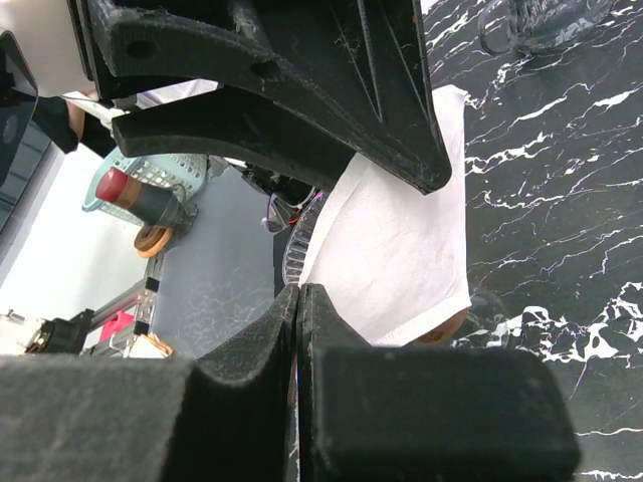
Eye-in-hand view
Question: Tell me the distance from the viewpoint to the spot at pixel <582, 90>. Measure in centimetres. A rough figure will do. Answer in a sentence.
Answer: The range from the camera to the spot at pixel <582, 90> is 41cm.

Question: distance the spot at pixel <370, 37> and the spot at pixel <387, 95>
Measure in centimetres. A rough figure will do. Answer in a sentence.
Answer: The direct distance between the spot at pixel <370, 37> and the spot at pixel <387, 95> works out to 2cm.

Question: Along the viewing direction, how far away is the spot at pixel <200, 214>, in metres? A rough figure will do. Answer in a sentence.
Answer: Looking through the camera, the spot at pixel <200, 214> is about 0.91m away.

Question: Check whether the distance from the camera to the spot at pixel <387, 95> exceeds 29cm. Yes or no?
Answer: No.

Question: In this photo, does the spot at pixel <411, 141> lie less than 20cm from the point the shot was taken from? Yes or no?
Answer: Yes.

